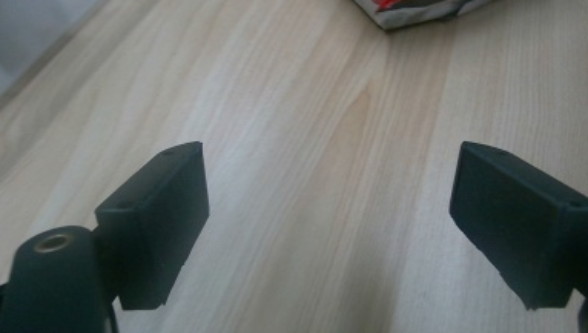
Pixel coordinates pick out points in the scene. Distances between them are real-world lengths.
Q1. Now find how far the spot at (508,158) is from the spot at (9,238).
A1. 7.4 in.

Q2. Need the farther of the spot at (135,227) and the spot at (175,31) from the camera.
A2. The spot at (175,31).

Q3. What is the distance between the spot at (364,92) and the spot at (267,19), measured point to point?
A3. 3.3 in.

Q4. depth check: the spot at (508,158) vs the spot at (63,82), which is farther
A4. The spot at (63,82).

